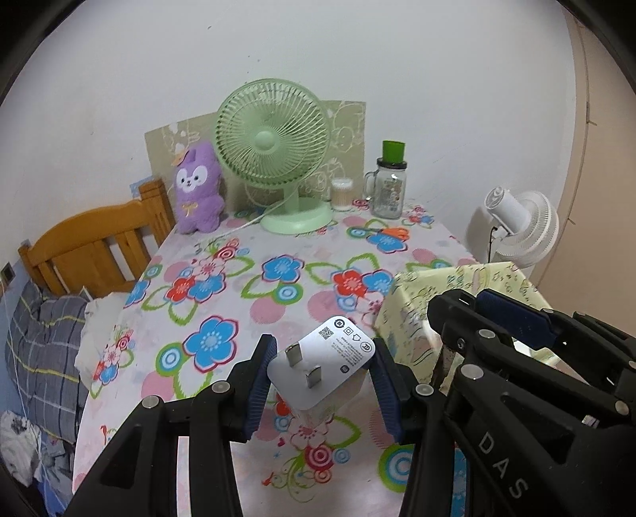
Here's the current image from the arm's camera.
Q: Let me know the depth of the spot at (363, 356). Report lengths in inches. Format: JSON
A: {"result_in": 4.0}
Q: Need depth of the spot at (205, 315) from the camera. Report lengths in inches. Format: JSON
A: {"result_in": 13.3}
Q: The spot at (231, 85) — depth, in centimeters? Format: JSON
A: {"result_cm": 42.4}
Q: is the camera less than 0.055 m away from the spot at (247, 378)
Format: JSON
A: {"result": false}
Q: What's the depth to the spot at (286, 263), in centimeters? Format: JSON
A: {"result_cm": 43.2}
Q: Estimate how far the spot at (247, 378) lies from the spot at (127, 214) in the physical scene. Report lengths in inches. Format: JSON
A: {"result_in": 28.7}
